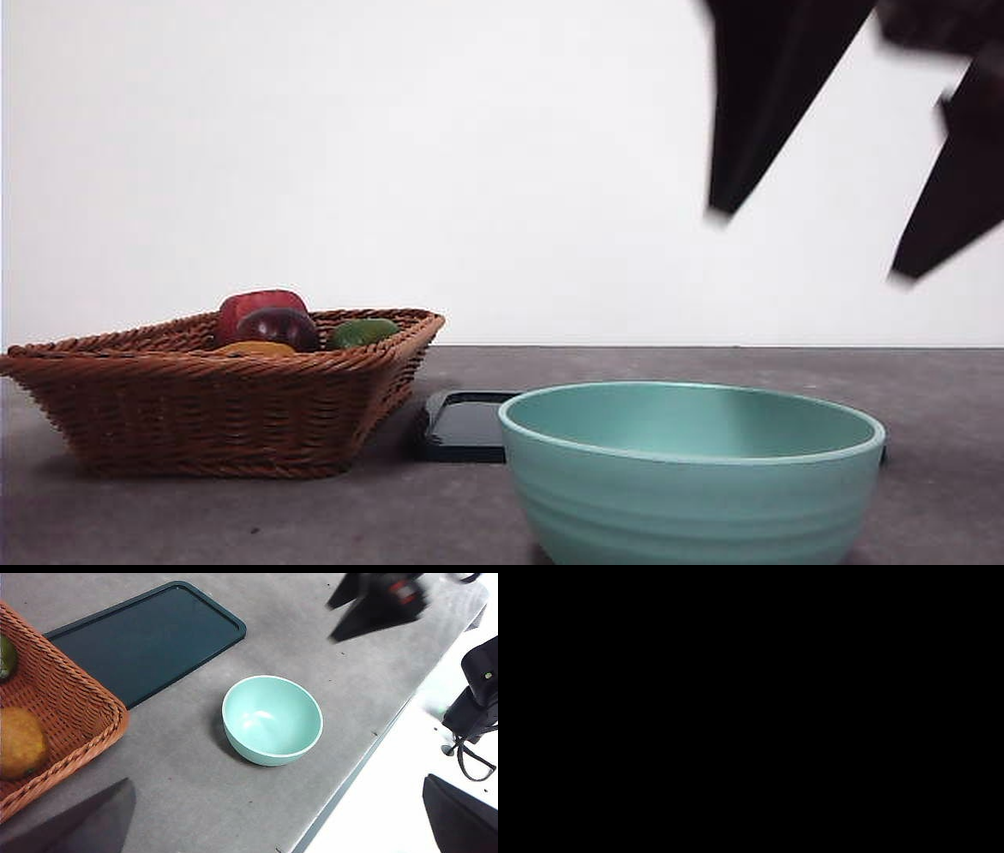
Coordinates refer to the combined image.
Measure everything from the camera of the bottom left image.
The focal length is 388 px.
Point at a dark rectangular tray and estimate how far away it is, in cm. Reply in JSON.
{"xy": [150, 637], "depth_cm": 55.8}
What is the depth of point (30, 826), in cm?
36.6
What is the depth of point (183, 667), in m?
0.535
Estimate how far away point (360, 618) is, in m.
0.407
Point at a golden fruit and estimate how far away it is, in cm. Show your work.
Location: (7, 658)
Opposite edges: (8, 639), (8, 678)
Span in the image = 678 - 639 = 39 px
Real span ≈ 4.3 cm
Distance = focal length * real span / span in the image = 388 * 4.3 / 39 = 42.8 cm
